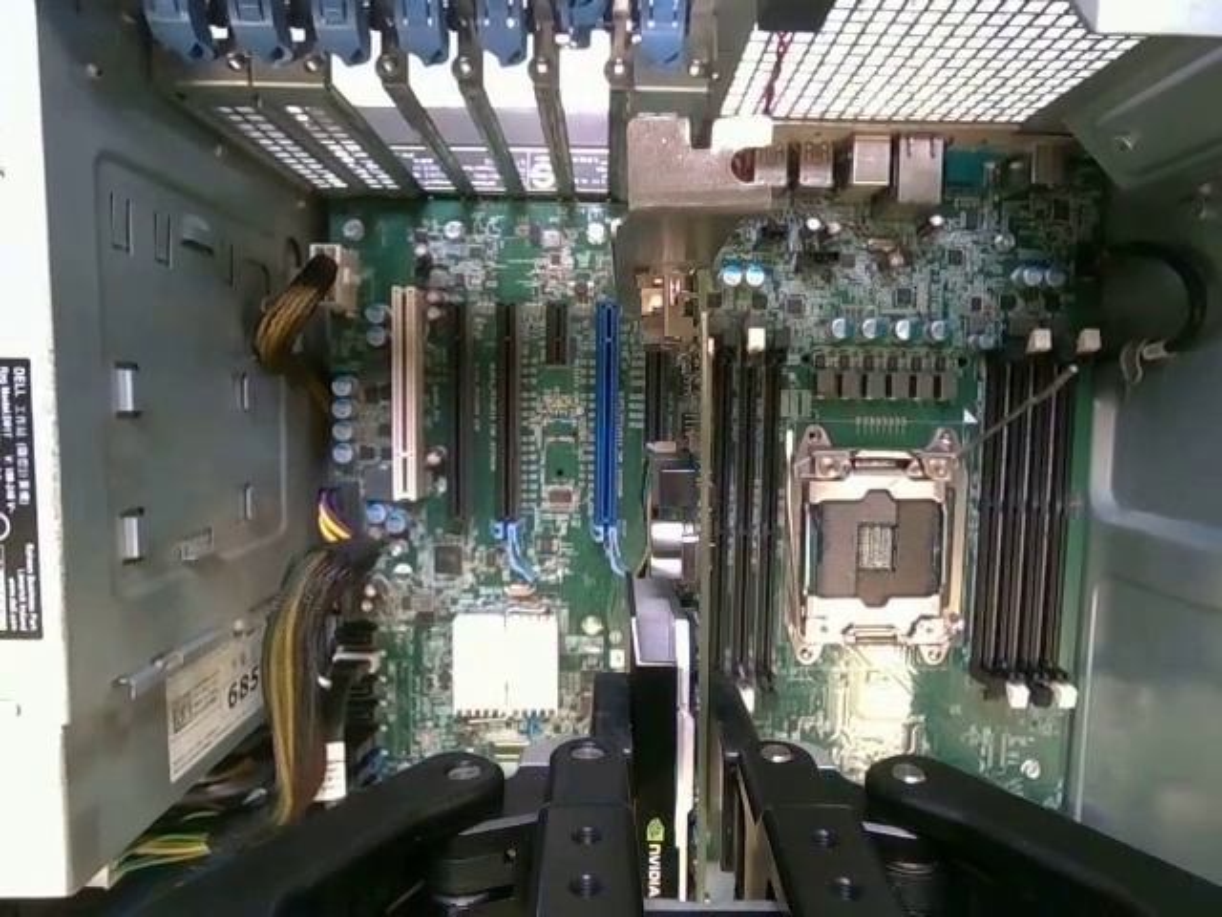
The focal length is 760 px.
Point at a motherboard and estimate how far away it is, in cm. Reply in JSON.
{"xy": [875, 339], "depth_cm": 31.2}
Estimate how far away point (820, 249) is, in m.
0.307
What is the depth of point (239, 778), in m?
0.254
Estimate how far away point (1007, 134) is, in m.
0.278
